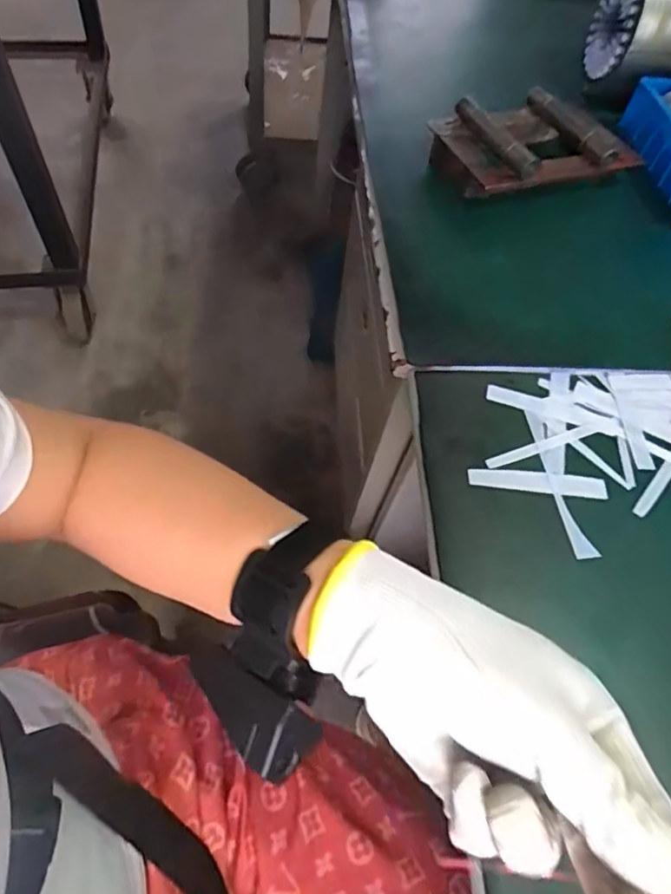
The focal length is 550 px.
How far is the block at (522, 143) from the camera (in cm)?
59.6
